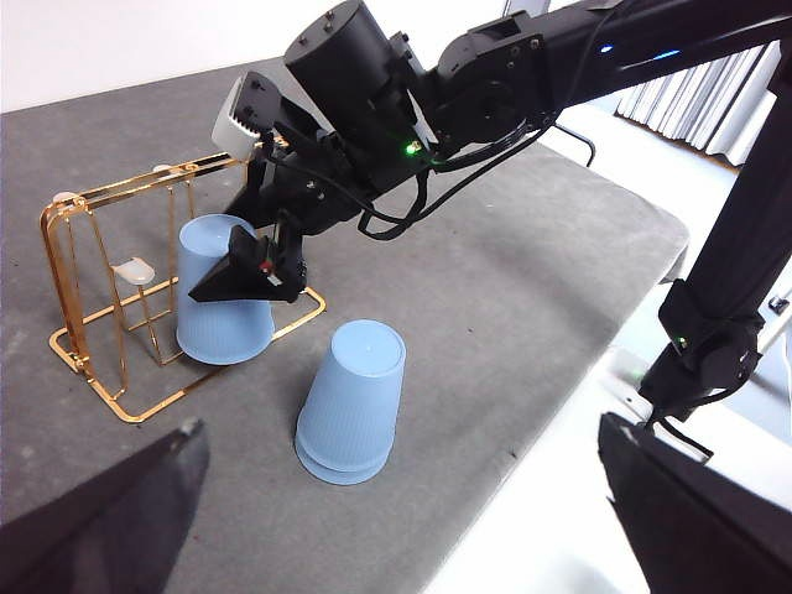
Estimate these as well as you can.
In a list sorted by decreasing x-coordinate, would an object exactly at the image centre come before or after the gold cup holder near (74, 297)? before
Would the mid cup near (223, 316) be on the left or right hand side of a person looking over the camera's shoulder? left
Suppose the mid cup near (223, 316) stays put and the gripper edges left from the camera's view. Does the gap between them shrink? yes
